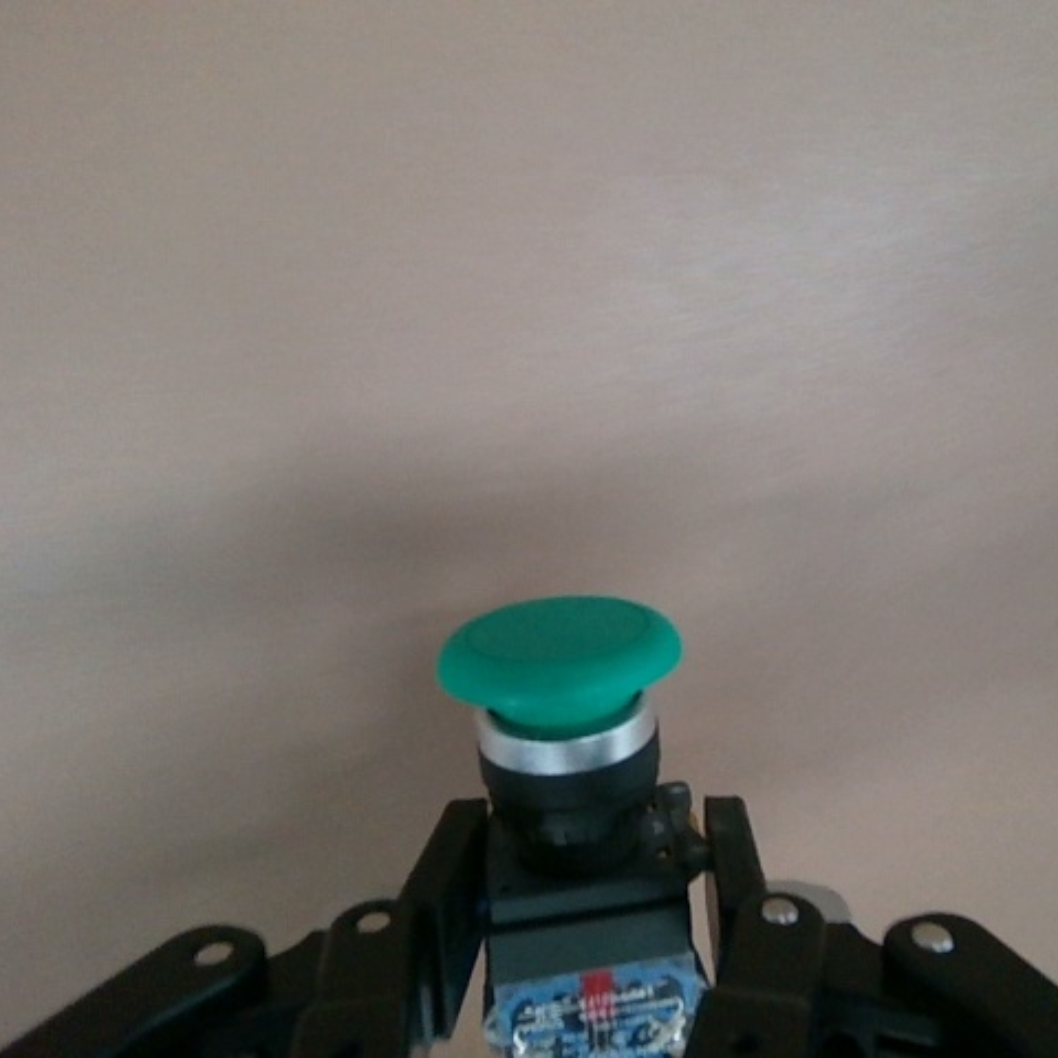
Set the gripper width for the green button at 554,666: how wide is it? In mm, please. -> 36 millimetres.
